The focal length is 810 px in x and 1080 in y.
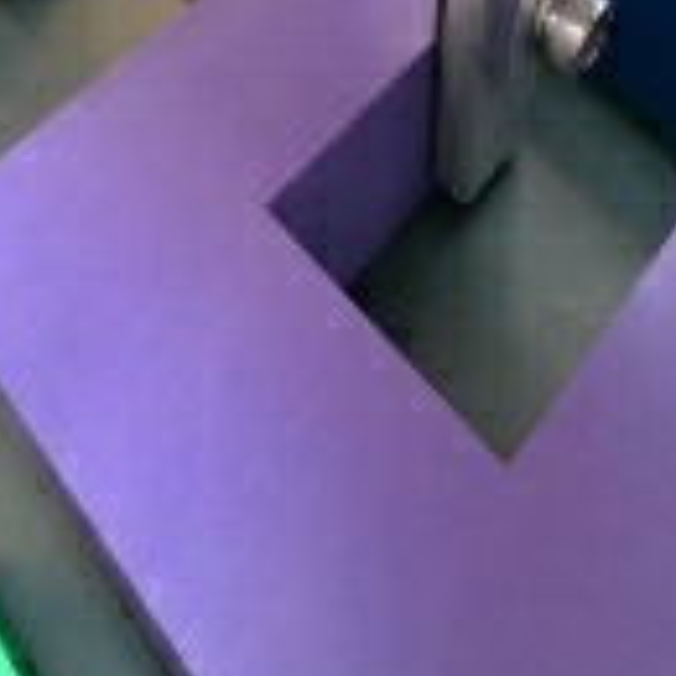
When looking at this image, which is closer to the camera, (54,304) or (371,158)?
(54,304)

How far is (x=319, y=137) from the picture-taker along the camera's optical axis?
0.12m

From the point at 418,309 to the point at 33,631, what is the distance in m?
0.07

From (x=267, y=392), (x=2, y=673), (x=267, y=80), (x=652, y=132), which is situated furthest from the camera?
(x=652, y=132)

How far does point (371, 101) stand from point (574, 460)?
5.3cm

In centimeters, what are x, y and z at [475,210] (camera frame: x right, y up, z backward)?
(2.5, 1.7, -14.3)

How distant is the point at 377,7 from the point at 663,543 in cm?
7.9

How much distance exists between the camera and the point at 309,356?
0.11m

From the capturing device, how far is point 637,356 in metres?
0.11

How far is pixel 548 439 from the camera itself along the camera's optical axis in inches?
4.08

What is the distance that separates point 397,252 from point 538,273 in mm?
24

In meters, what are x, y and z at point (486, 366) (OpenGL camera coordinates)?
(0.024, -0.003, -0.130)

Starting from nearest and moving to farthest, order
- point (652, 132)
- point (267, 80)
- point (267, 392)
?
point (267, 392)
point (267, 80)
point (652, 132)

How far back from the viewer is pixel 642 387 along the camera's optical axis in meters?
0.11

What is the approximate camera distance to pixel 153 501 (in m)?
0.10

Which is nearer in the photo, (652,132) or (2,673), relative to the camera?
(2,673)

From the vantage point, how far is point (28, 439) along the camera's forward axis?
4.34 inches

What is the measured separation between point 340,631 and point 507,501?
23 mm

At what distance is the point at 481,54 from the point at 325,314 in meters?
0.04

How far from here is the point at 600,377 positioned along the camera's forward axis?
4.21 inches

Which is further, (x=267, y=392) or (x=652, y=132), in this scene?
(x=652, y=132)

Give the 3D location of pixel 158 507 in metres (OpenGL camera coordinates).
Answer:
(-0.022, -0.015, -0.100)

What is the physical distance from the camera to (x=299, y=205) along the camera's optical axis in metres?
0.13
